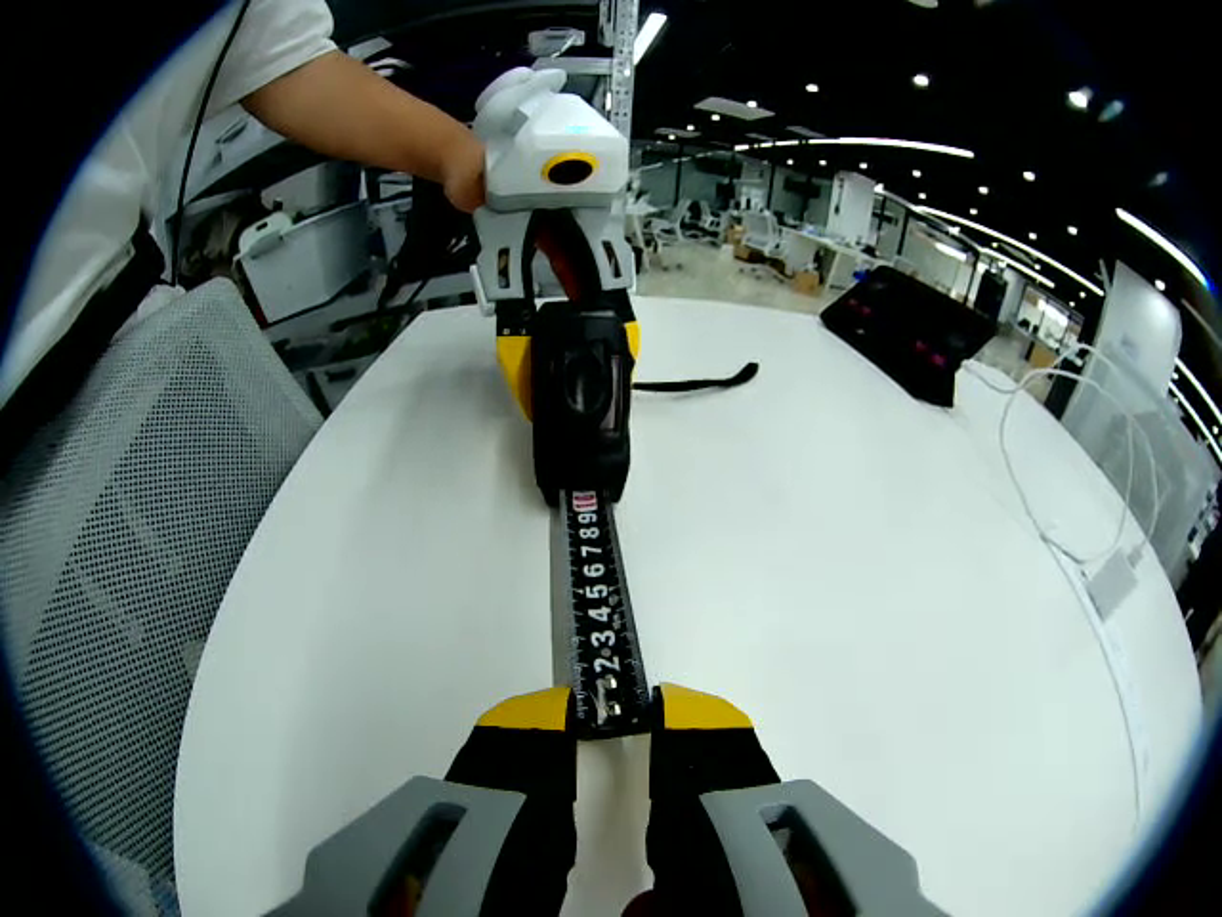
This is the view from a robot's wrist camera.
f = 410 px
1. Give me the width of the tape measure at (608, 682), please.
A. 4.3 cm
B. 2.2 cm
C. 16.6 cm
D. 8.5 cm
B.
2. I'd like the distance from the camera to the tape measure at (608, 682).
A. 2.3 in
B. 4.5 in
B.
